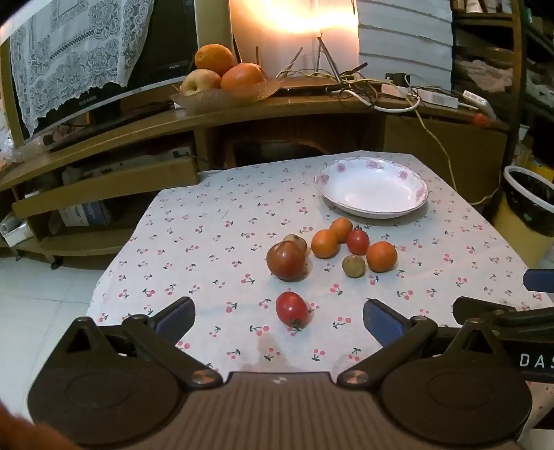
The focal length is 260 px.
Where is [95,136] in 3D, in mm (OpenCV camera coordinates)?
(-492, -279, 521)

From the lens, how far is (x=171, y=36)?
469 millimetres

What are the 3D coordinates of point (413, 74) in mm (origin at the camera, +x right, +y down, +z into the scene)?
(377, -459, 534)

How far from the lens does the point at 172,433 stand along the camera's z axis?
0.04 metres

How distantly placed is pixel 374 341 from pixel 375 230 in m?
0.17

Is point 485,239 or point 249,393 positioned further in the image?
point 485,239

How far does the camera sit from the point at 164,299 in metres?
0.27

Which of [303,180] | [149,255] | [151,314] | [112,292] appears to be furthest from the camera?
[303,180]

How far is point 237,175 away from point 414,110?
0.42 meters

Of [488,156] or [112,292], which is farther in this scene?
[488,156]

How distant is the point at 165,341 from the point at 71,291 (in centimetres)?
82.4

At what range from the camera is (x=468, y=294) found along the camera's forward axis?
0.23 metres

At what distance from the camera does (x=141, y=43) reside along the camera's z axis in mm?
458

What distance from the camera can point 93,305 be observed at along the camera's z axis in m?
0.26

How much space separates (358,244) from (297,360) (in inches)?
5.96

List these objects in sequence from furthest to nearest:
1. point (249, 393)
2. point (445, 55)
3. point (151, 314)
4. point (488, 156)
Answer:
point (445, 55)
point (488, 156)
point (151, 314)
point (249, 393)

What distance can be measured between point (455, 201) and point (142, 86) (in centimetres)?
78.3

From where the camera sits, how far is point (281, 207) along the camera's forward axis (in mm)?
393

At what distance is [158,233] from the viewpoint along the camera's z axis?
0.36 meters

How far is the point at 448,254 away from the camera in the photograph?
279 millimetres

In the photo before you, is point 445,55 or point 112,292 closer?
point 112,292

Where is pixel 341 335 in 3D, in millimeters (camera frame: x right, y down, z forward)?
(58, 88, 221)

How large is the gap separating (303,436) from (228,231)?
329mm
